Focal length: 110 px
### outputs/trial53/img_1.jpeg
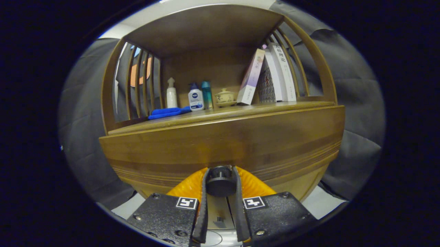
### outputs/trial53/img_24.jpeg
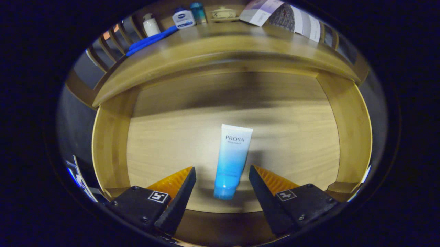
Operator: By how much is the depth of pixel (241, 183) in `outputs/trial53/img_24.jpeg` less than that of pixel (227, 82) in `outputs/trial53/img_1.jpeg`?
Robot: 32.7 cm
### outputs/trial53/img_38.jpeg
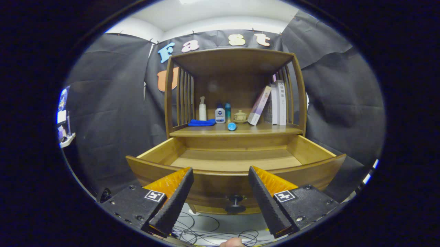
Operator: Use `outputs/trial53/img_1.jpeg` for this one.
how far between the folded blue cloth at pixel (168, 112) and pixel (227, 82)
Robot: 29.6 cm
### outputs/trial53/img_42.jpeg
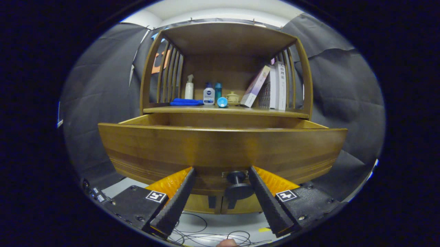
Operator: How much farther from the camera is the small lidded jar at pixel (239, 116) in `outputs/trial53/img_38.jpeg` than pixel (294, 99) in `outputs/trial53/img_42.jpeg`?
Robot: 26.7 cm
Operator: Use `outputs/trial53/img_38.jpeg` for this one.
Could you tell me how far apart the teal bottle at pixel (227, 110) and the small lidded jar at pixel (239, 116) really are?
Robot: 9.8 cm
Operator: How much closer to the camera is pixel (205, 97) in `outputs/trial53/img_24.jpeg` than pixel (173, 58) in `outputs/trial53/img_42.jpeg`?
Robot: 21.3 cm
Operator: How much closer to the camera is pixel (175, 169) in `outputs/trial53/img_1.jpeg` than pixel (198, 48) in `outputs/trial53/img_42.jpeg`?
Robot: 28.5 cm
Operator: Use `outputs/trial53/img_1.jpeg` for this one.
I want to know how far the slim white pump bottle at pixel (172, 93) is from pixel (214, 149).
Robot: 40.0 cm
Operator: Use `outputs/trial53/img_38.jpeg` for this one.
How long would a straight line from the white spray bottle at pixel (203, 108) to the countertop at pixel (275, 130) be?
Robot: 45.0 cm
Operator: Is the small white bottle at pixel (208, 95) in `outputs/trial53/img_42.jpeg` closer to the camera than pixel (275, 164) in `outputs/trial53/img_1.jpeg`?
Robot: no
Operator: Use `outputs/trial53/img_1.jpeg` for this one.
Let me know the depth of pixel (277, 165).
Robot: 15.4 cm
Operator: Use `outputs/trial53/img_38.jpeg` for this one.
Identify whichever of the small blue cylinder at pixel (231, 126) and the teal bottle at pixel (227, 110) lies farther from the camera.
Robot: the teal bottle
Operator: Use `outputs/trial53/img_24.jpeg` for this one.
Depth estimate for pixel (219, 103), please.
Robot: 19.3 cm
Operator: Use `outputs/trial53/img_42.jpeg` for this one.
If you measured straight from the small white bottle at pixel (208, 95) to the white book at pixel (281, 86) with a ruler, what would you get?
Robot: 36.2 cm
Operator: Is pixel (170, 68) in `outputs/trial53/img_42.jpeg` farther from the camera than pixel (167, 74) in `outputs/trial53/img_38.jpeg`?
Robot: yes
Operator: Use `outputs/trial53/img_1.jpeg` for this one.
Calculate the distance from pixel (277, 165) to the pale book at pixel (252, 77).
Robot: 28.1 cm
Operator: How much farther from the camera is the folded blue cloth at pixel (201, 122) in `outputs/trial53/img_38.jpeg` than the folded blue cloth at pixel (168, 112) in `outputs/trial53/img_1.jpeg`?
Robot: 24.1 cm
